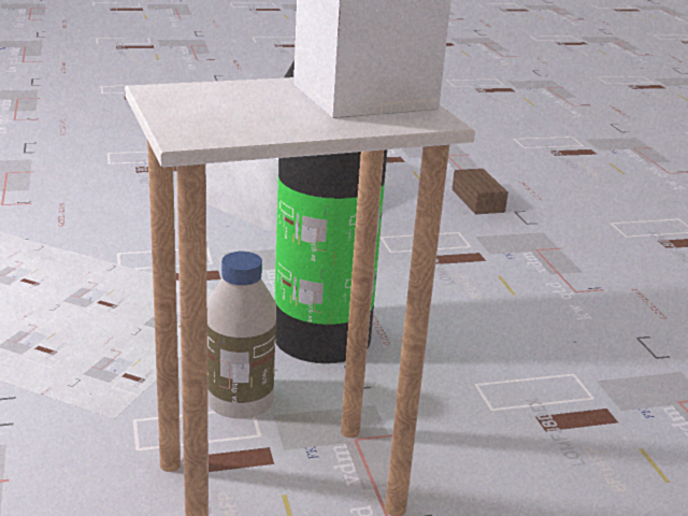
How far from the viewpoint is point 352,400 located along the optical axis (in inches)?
27.71

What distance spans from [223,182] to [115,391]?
0.358 m

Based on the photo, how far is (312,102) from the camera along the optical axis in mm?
546

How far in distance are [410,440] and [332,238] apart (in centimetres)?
19.8

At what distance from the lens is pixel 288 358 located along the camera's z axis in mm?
811

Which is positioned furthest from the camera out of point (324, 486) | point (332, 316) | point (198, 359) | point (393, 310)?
point (393, 310)

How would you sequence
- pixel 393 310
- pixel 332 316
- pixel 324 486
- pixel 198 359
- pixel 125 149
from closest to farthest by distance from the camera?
pixel 198 359, pixel 324 486, pixel 332 316, pixel 393 310, pixel 125 149

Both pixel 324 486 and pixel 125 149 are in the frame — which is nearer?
pixel 324 486

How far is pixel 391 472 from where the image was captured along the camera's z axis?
633 mm

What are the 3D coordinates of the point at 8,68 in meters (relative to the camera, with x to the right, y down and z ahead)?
(-0.534, -0.302, 1.496)

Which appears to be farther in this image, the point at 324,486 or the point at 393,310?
the point at 393,310

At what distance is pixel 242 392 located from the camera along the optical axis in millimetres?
722

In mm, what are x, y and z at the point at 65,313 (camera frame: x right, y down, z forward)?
(-253, 50, 854)

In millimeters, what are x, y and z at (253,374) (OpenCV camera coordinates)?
(-69, 89, 717)

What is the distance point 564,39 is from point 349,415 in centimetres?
137.4

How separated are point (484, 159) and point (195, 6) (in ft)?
3.035

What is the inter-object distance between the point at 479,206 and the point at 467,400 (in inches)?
14.76

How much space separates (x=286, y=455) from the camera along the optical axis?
2.288 ft

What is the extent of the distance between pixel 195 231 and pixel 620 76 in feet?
4.394

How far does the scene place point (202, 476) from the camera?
571 millimetres

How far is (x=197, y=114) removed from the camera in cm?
51.6

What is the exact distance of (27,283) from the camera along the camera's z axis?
89.8cm

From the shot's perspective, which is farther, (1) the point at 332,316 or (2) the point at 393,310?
(2) the point at 393,310
